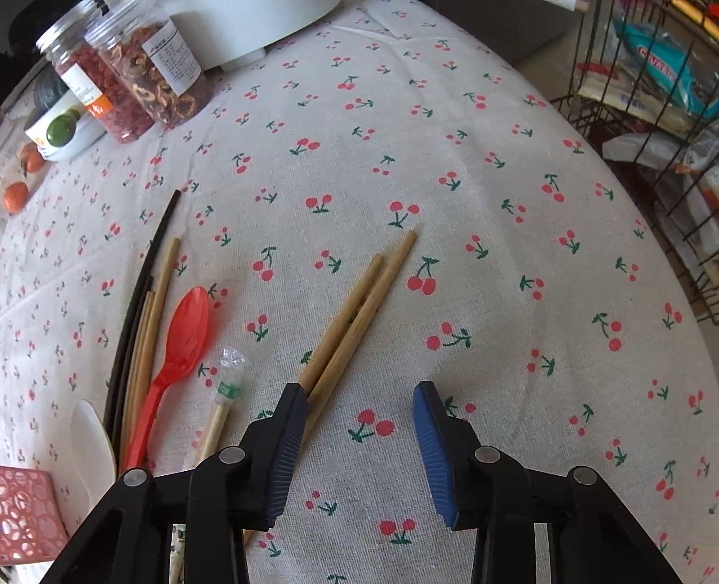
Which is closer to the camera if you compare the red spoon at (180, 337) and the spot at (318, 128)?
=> The red spoon at (180, 337)
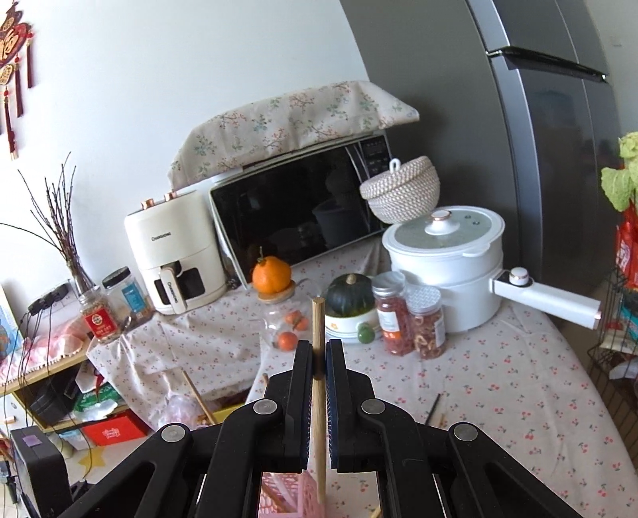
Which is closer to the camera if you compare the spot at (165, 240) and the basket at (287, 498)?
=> The basket at (287, 498)
